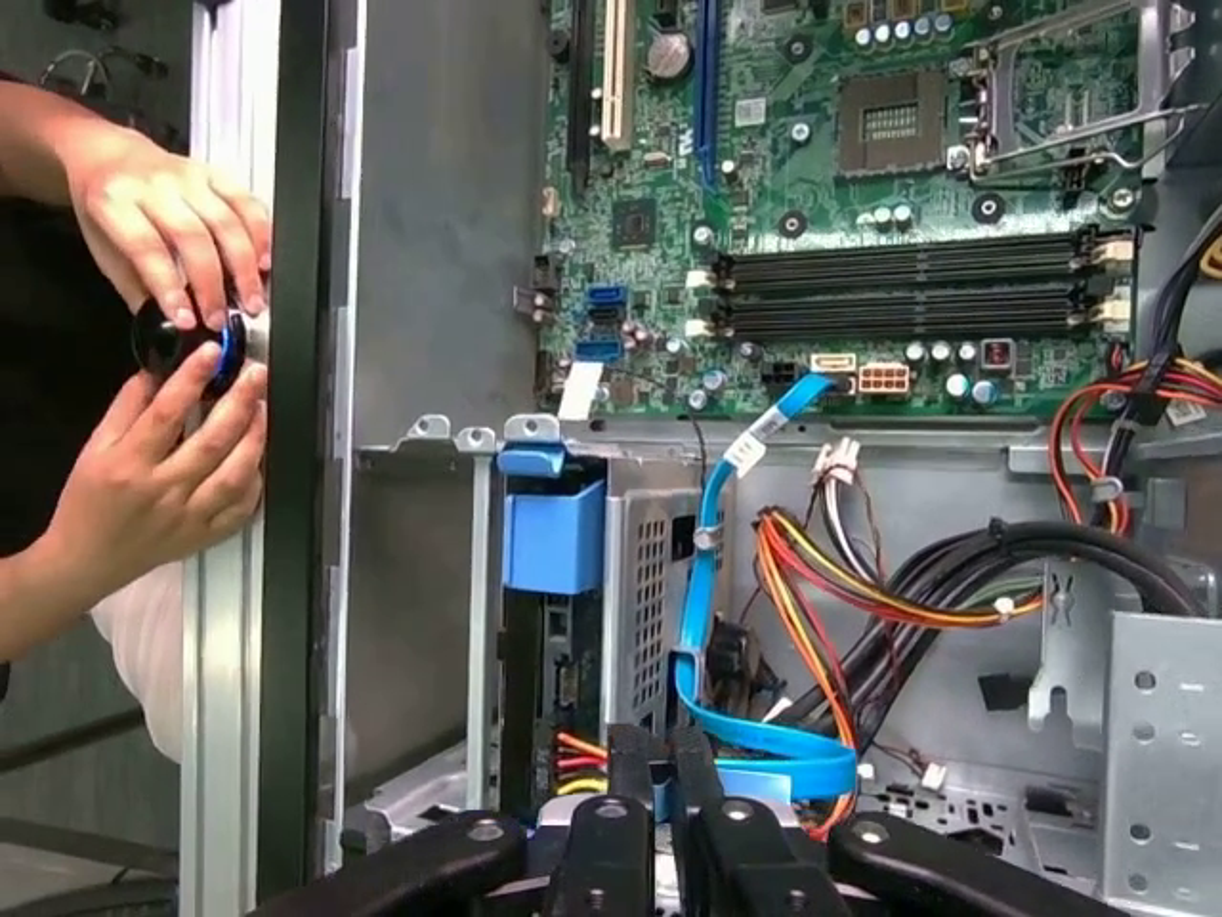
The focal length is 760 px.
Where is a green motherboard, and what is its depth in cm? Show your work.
Position in the image: (778, 211)
Endpoints: (543, 209), (1137, 209)
Apparent span = 1137 − 543 = 594 px
Actual span ≈ 24.0 cm
Depth = focal length × actual span / apparent span = 760 × 24.0 / 594 = 30.7 cm
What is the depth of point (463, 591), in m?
0.318
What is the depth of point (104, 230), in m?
0.417
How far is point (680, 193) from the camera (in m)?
0.337
